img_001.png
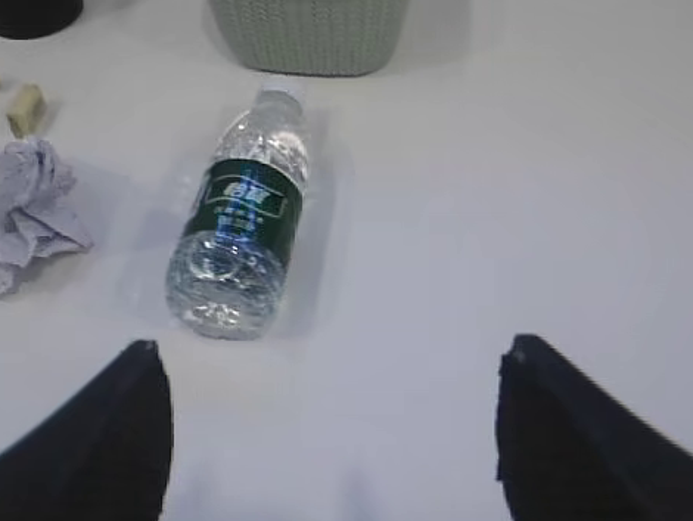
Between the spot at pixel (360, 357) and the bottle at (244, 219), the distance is 9.7 cm.
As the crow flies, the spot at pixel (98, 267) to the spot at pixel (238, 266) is 11.3 cm.
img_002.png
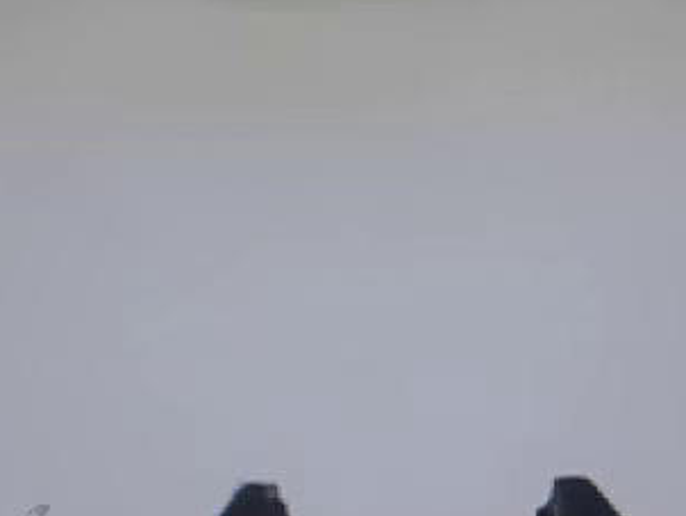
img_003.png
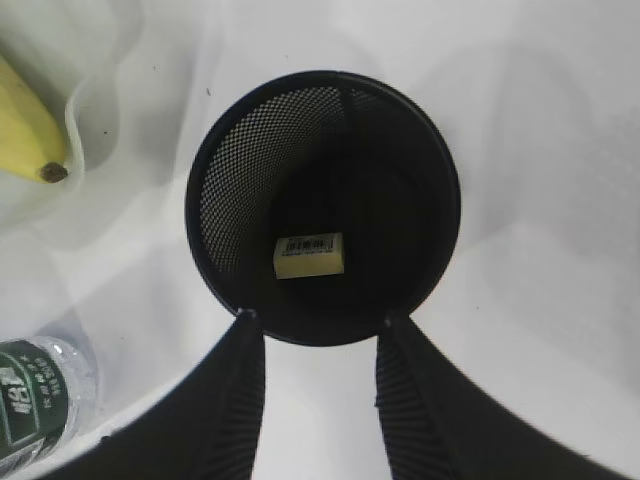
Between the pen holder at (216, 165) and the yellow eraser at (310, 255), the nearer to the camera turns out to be the pen holder.
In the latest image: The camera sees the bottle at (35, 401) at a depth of 21.1 cm.
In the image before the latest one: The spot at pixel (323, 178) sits 45.7 cm from the camera.
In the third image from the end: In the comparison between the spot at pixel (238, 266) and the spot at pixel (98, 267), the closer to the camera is the spot at pixel (238, 266).
